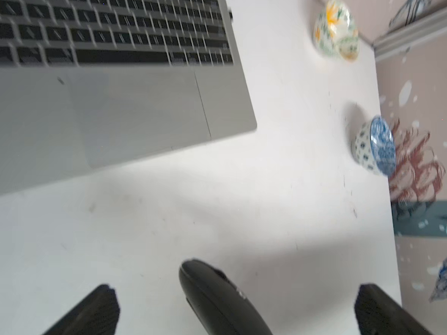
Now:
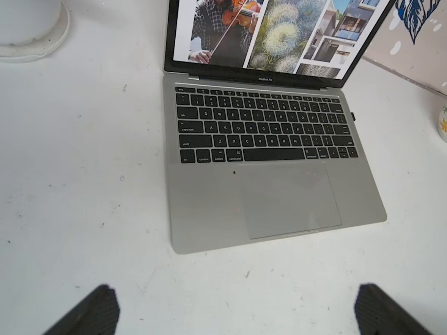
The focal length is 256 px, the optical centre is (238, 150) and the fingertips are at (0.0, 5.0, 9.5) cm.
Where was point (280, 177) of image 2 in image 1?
[135, 88]
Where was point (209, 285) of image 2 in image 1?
[31, 230]
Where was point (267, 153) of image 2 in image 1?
[115, 56]
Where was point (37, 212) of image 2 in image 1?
out of view
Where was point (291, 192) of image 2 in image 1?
[150, 106]
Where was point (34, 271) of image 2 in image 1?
out of view
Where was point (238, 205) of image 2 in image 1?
[76, 125]
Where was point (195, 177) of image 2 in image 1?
out of view
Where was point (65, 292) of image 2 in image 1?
out of view
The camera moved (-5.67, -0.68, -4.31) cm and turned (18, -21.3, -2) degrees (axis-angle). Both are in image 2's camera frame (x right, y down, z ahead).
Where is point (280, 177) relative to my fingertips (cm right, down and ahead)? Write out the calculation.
Match in image 1: (135, 88)
Lens distortion: small
Corrected for the turn = (135, 88) rotated by (-18, 21.3, 2) degrees = (238, 170)
Parallax in x = 238 - 280 = -42 px
Pixels from centre = 238 - 238 = 0 px
Depth = (focal length * move right - pixels from centre * move ahead) / parallax = (256 * (-5.67) - 0 * (-4.31)) / (-42) = (-1451.52 - 0) / (-42) = -1451.52 / (-42) = 34.6 cm
Right of the camera ~ 5.6 cm
Down from the camera ~ 3.5 cm
From the fingertips = (right, down, depth) - fingertips = (5.6, 3.5, 34.6) - (0.0, 5.0, 9.5) = (5.6, -1.5, 25.1) cm
Between the fingers? no
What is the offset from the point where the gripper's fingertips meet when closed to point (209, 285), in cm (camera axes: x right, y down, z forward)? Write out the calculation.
Match in image 1: (31, 230)
Lens distortion: small
Corrected for the turn = (31, 230) rotated by (-18, 21.3, 2) degrees = (137, 297)
Parallax in x = 137 - 209 = -72 px
Pixels from centre = 137 - 238 = -101 px
Depth = (focal length * move right - pixels from centre * move ahead) / parallax = (256 * (-5.67) - (-101) * (-4.31)) / (-72) = (-1451.52 - 435.31) / (-72) = -1886.83 / (-72) = 26.2 cm
Right of the camera ~ -3.0 cm
Down from the camera ~ 12.9 cm
From the fingertips = (right, down, depth) - fingertips = (-3.0, 12.9, 26.2) - (0.0, 5.0, 9.5) = (-3.0, 7.9, 16.7) cm
Between the fingers? no
